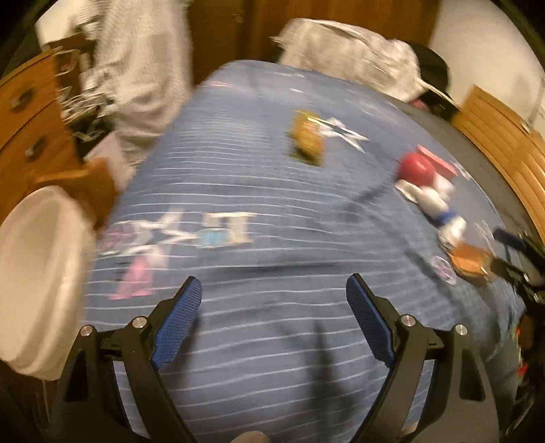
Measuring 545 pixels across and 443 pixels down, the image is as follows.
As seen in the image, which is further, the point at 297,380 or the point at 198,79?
the point at 198,79

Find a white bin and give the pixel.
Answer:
(37, 272)

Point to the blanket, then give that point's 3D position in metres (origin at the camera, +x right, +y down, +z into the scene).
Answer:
(272, 211), at (-0.002, -0.017, 0.207)

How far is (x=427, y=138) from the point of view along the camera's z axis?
1.959 feet

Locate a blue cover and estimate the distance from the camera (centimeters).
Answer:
(272, 190), 22.9 centimeters

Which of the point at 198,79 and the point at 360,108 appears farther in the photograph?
the point at 198,79

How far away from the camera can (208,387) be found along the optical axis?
9.5 centimetres

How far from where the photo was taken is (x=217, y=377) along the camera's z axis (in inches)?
3.96

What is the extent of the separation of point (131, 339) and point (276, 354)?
9.4 cm

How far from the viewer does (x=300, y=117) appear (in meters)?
0.295

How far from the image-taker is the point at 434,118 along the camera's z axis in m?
1.011

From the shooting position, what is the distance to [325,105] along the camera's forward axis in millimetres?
500

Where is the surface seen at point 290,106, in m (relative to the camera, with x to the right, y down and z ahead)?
(0.038, -0.286, 0.433)

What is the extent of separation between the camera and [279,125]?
345mm

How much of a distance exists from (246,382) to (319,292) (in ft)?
0.286

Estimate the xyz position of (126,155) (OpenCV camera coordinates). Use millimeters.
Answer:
(-686, -341, 757)

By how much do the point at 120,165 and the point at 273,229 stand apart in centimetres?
92.8

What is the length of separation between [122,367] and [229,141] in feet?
0.975

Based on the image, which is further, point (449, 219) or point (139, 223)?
point (449, 219)

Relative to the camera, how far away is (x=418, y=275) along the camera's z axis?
18.7cm
